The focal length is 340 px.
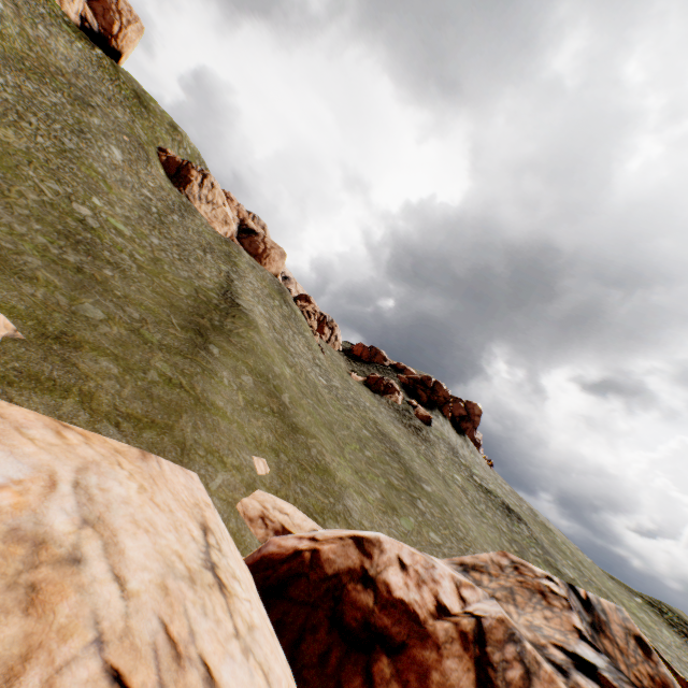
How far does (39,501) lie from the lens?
283 cm

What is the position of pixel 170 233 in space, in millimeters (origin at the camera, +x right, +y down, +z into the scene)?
(-17427, -11061, 34531)

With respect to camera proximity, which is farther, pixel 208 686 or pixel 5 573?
pixel 208 686

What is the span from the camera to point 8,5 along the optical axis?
37.2 m

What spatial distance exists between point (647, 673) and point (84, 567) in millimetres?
15535

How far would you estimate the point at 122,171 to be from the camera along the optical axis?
35594mm

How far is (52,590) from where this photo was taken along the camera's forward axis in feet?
7.41

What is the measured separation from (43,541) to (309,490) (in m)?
15.4

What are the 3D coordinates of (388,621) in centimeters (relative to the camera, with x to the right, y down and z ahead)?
(94, 587, 727)

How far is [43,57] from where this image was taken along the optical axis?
3784cm

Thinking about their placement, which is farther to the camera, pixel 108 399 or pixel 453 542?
pixel 453 542

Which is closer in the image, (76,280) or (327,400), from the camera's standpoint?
(76,280)

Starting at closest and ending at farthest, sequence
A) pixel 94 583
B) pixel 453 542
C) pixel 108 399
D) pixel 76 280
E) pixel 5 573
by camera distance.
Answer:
pixel 5 573 → pixel 94 583 → pixel 108 399 → pixel 76 280 → pixel 453 542

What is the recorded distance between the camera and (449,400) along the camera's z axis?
61812mm

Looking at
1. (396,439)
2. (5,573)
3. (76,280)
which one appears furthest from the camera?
(396,439)

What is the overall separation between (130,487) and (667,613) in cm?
7766

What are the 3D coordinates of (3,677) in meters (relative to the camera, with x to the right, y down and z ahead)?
(-1.70, 1.66, 1.71)

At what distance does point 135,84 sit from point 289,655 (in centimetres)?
8585

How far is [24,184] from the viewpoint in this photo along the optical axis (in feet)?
68.7

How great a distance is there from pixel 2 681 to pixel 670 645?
214 ft

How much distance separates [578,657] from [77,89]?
61056 mm

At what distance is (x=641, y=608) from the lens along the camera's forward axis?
155 ft

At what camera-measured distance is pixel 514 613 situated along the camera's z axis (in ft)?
30.8
